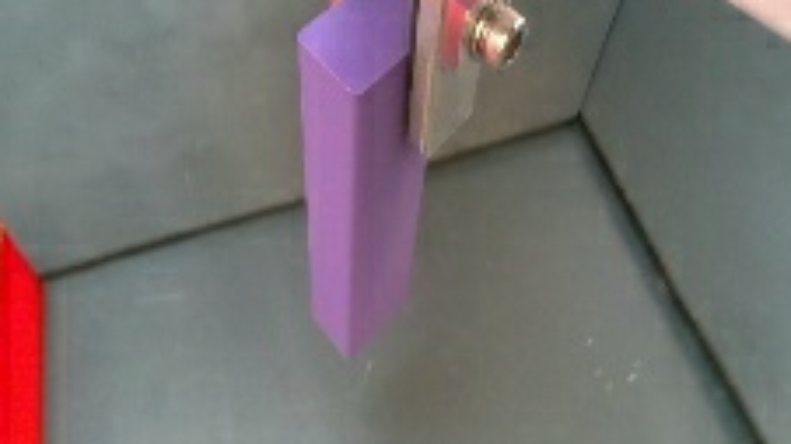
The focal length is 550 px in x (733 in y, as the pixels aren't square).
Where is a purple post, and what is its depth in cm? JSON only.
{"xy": [362, 176], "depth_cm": 14.8}
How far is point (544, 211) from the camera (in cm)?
33.9
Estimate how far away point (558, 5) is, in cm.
35.5
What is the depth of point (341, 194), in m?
0.155
